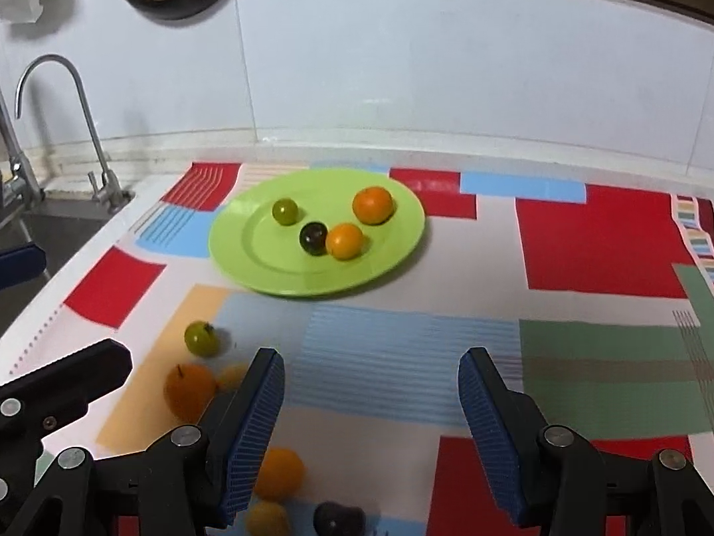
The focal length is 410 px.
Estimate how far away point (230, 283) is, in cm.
36.3
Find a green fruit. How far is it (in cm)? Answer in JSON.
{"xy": [201, 338], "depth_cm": 28.3}
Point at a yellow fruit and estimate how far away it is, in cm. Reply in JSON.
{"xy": [267, 523], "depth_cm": 17.4}
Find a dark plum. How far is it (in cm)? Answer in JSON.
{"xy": [339, 523], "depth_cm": 17.5}
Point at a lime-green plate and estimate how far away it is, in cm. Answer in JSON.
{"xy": [260, 265], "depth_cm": 36.7}
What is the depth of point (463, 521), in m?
0.190
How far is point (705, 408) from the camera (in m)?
0.217
